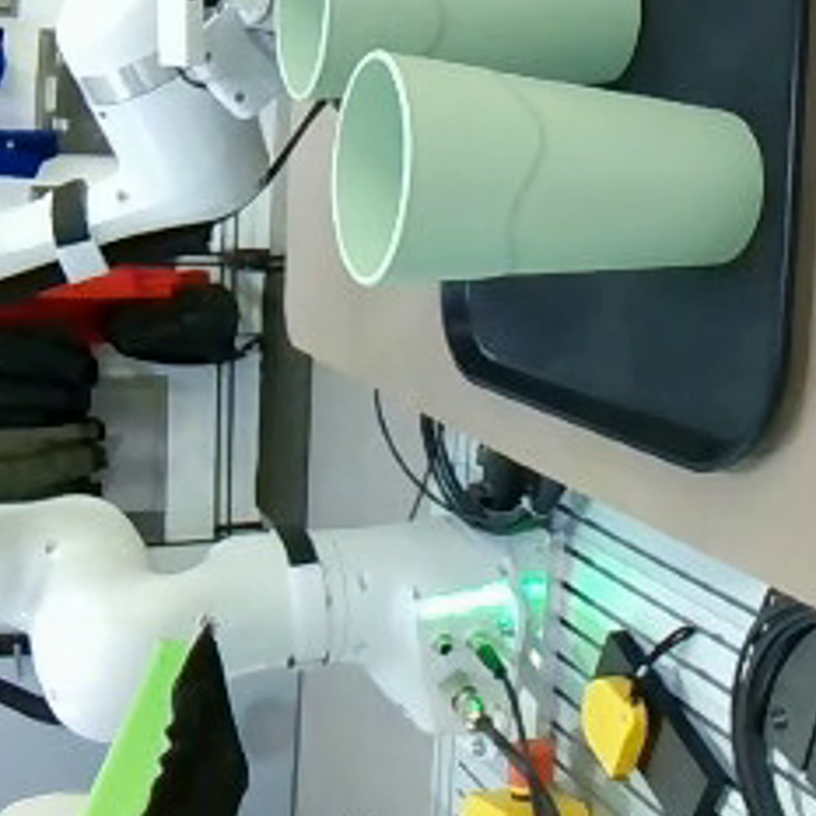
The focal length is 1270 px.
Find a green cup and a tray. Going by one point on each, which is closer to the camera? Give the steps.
Green cup: at (474, 173), depth ≈ 44.1 cm
Tray: at (667, 362), depth ≈ 57.4 cm
Compare the depths: 44.1 < 57.4
Closer: green cup
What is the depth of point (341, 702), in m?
3.82
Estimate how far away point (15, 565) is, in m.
0.88
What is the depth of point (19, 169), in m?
3.82
